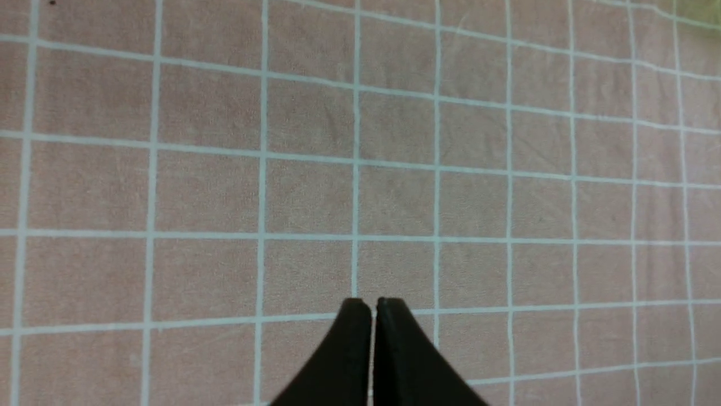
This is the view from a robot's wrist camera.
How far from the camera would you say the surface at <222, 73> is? The surface at <222, 73> lies at roughly 24.0cm from the camera.
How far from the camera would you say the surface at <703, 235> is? The surface at <703, 235> lies at roughly 35.2cm from the camera.
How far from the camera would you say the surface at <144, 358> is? The surface at <144, 358> lies at roughly 21.8cm from the camera.
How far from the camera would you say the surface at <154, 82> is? The surface at <154, 82> lies at roughly 22.8cm from the camera.
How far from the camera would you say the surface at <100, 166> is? The surface at <100, 166> lies at roughly 21.7cm from the camera.
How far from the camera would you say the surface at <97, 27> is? The surface at <97, 27> lies at roughly 22.1cm from the camera.
